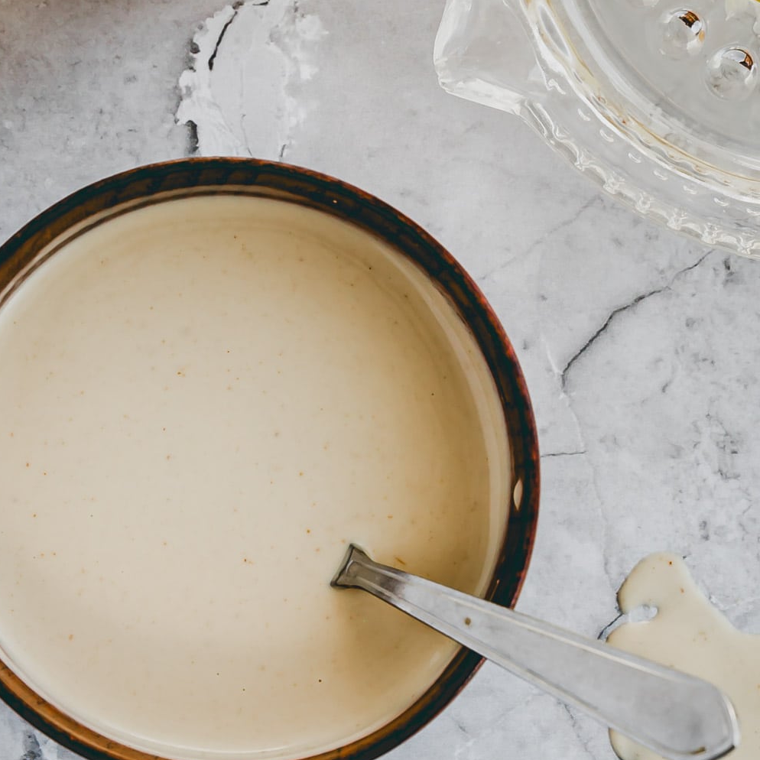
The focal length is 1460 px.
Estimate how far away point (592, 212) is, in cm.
36.7
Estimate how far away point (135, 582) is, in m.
0.332
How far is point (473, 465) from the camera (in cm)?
32.7
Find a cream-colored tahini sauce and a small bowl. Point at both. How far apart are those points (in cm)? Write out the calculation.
Cream-colored tahini sauce: pixel (221, 478), depth: about 33.2 cm
Small bowl: pixel (166, 191), depth: about 32.1 cm
Difference across the image: about 6.4 cm
Depth difference = 33.2 - 32.1 = 1.1 cm
Distance = sqrt(difference across the image^2 + depth difference^2) = sqrt(6.4^2 + 1.1^2) = 6.5 cm
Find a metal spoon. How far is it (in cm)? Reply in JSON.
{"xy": [565, 665], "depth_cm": 26.2}
